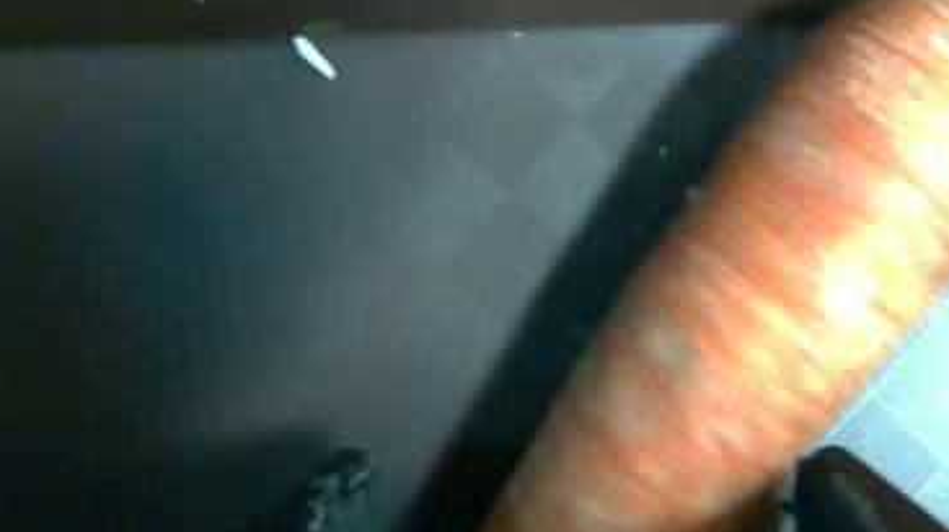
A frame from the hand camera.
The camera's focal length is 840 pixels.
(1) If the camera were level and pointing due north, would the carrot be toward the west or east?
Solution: East.
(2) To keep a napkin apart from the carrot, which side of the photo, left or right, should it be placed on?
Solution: Left.
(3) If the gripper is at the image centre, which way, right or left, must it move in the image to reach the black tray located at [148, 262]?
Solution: Left.
